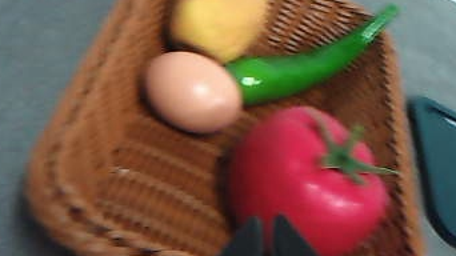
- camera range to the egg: 0.34 meters
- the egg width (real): 0.06 meters
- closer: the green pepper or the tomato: the tomato
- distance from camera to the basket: 0.30 meters
